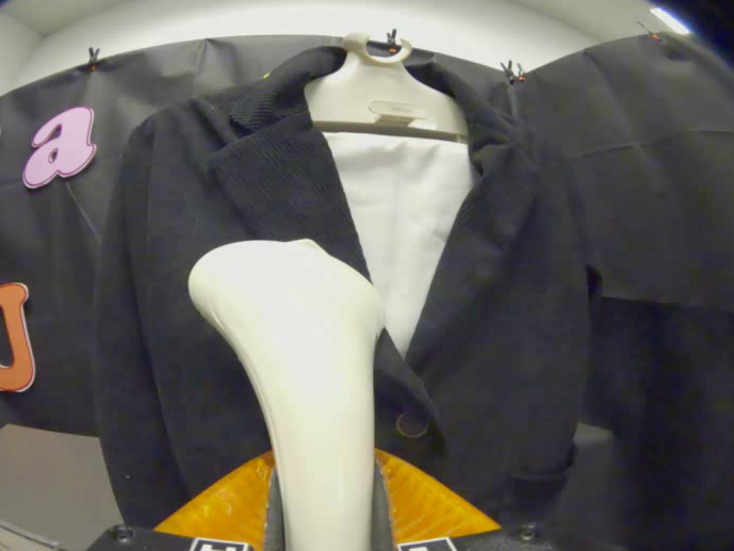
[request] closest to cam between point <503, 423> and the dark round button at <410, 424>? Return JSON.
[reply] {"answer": "dark round button at <410, 424>"}
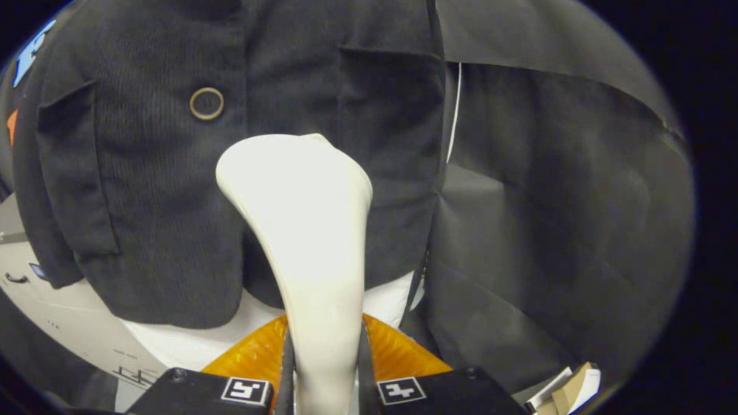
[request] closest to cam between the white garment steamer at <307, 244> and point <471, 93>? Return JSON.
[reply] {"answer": "white garment steamer at <307, 244>"}
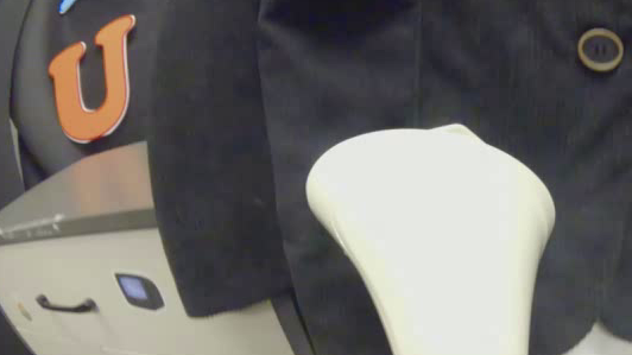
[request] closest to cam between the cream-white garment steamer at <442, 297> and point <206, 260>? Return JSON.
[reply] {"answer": "cream-white garment steamer at <442, 297>"}
